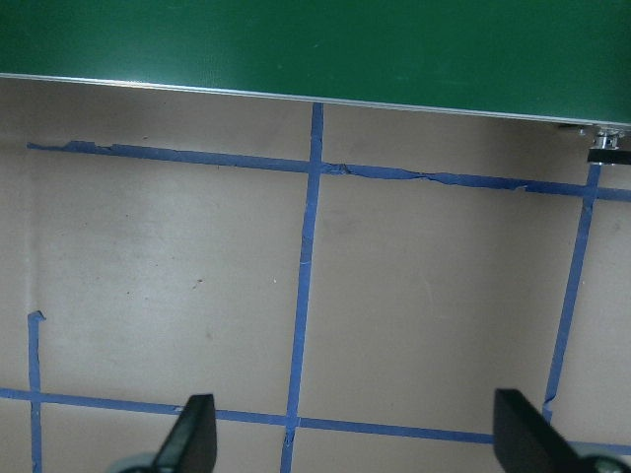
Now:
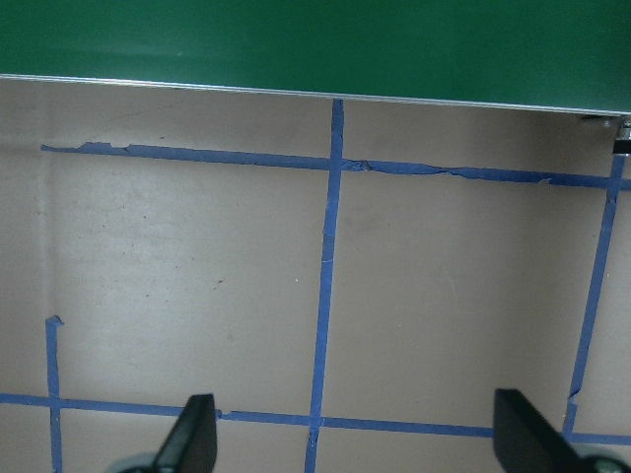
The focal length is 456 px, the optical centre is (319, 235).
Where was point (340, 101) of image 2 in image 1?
[320, 106]
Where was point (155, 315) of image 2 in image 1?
[135, 313]
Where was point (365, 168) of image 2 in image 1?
[343, 171]
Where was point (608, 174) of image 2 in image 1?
[584, 183]
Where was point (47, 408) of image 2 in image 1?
[28, 402]
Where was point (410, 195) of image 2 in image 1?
[388, 199]
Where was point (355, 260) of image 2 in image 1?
[333, 262]
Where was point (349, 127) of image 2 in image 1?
[328, 131]
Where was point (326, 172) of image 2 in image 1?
[305, 175]
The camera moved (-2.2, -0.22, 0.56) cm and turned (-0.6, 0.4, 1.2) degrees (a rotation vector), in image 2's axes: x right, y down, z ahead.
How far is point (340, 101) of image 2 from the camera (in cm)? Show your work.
Match in image 1: (320, 106)
Lens distortion: small
Corrected for the turn = (320, 106) rotated by (0.6, -0.4, -1.2) degrees = (314, 101)
Shift in x = 314 − 340 = -26 px
Pixels from centre = 314 − 319 = -5 px
Depth = (focal length × move right − pixels from centre × move ahead) ÷ shift = (456 × (-2.2) − (-5) × 0.56) ÷ (-26) = (-1003.2 − (-2.8)) ÷ (-26) = -1000.4 ÷ (-26) = 38.5 cm
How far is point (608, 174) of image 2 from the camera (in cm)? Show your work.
Match in image 1: (584, 183)
Lens distortion: small
Corrected for the turn = (584, 183) rotated by (0.6, -0.4, -1.2) degrees = (579, 173)
Shift in x = 579 − 608 = -29 px
Pixels from centre = 579 − 319 = 260 px
Depth = (focal length × move right − pixels from centre × move ahead) ÷ shift = (456 × (-2.2) − 260 × 0.56) ÷ (-29) = (-1003.2 − 145.6) ÷ (-29) = -1148.8 ÷ (-29) = 39.6 cm
